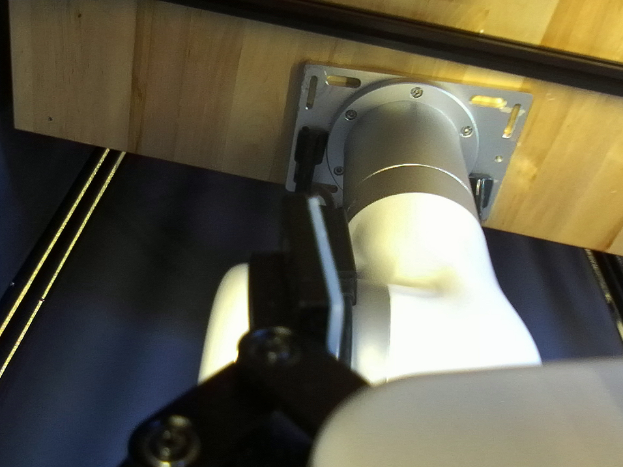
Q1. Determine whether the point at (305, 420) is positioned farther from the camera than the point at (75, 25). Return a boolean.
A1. false

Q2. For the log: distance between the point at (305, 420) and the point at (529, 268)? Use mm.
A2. 775mm

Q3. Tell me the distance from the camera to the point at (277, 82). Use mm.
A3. 577mm

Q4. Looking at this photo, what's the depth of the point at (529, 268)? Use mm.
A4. 827mm

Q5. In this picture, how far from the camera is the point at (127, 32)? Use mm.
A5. 556mm

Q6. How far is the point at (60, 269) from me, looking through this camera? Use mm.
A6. 821mm

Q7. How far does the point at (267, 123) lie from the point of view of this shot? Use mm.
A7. 599mm

